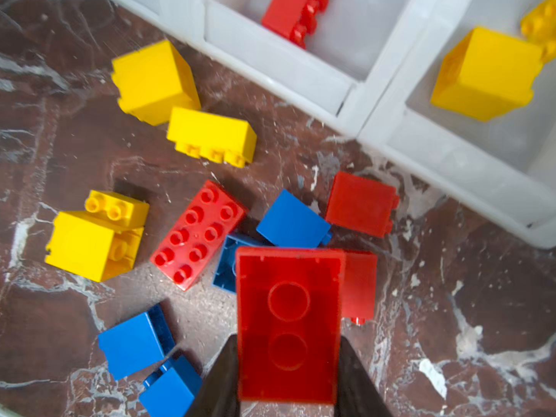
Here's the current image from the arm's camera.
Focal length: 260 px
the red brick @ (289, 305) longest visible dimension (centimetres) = 4.6
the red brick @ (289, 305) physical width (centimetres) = 3.1
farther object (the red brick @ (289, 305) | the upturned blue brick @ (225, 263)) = upturned blue brick
